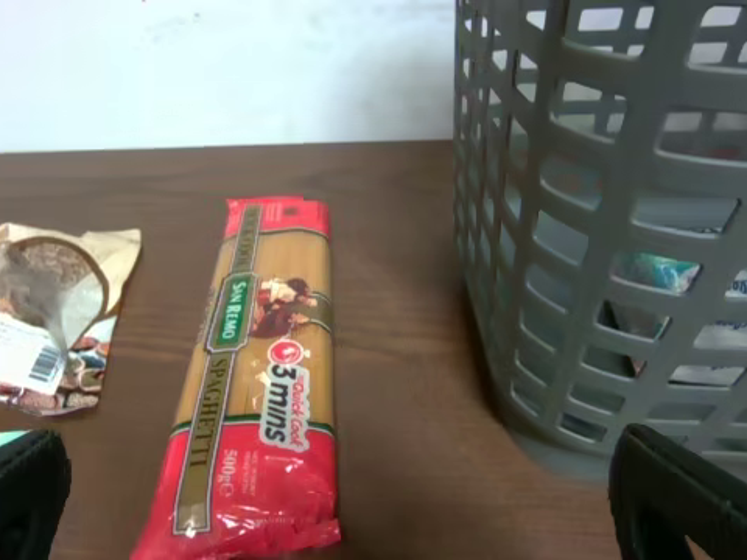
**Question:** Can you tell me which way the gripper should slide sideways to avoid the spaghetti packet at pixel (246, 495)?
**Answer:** right

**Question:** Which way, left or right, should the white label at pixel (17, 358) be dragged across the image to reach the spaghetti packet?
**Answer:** right

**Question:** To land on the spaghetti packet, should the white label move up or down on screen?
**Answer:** down

